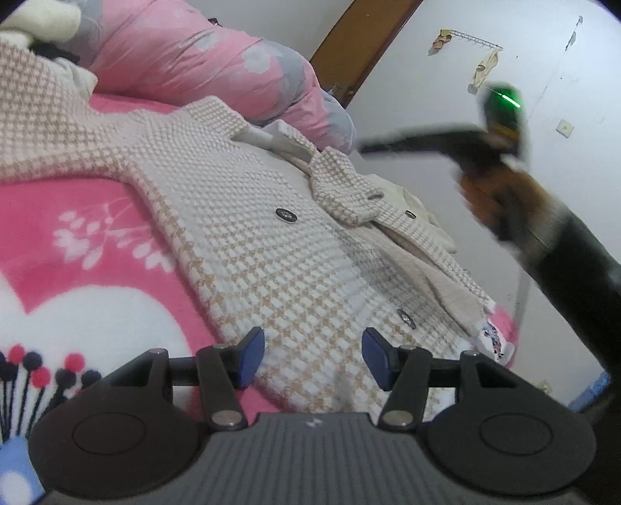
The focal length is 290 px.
In camera coordinates, the surface at (162, 176) has a depth of 25.3 cm.
Comparing how far the surface at (401, 402) and the surface at (264, 24) are from the camera, the farther is the surface at (264, 24).
Looking through the camera, the surface at (216, 150) is about 40.7 cm away.
As the crow flies, the surface at (216, 150) to the surface at (162, 176) is 17.7 cm.
